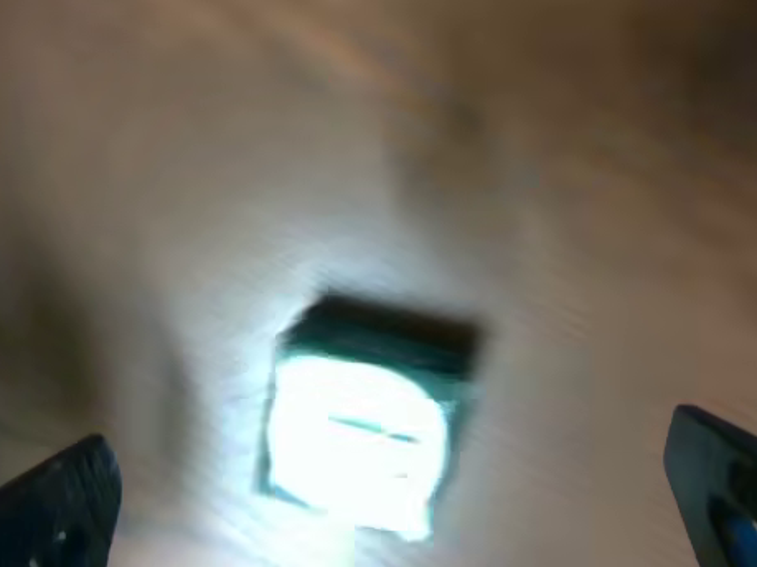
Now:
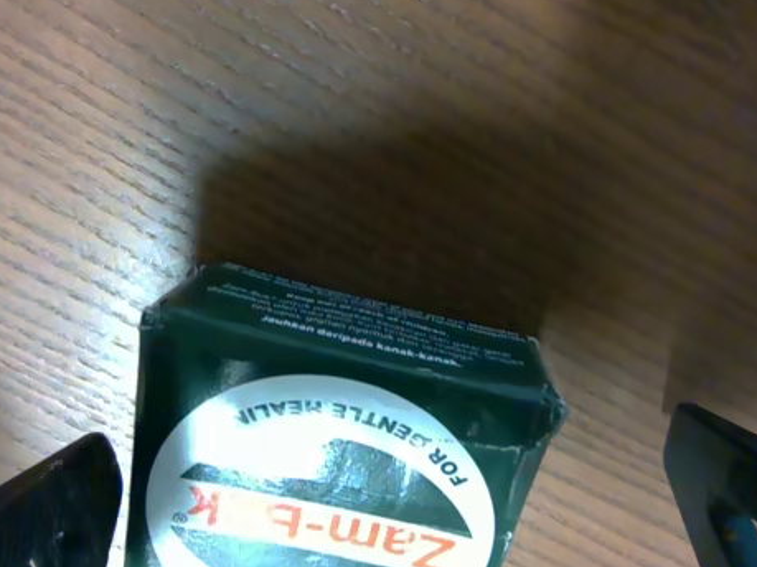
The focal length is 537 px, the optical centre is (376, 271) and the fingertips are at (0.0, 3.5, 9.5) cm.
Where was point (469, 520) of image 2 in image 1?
[428, 444]
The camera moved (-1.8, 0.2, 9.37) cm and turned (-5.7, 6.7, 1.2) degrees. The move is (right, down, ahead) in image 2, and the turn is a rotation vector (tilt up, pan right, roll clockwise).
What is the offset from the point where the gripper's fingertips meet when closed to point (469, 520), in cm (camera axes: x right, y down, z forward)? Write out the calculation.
Same point in image 1: (428, 444)
Lens distortion: small
With the camera's turn undone = (428, 444) rotated by (5.7, -6.7, -1.2) degrees = (367, 386)
Parallax in y = 386 − 520 = -134 px
Pixels from centre = 386 − 271 = 115 px
Depth = (focal length × move down − pixels from centre × move ahead) ÷ parallax = (537 × 0.2 − 115 × 9.37) ÷ (-134) = (107.4 − 1077.55) ÷ (-134) = -970.15 ÷ (-134) = 7.2 cm
Right of the camera = (x − centre x) × depth ÷ focal length = (469 − 376) × 7.2 ÷ 537 = 1.2 cm
Down from the camera = (y − centre y) × depth ÷ focal length = (520 − 271) × 7.2 ÷ 537 = 3.3 cm
From the fingertips = (right, down, depth) − fingertips = (1.2, 3.3, 7.2) − (0.0, 3.5, 9.5) = (1.2, -0.2, -2.3) cm
Would the fingertips close on that exact spot? maybe
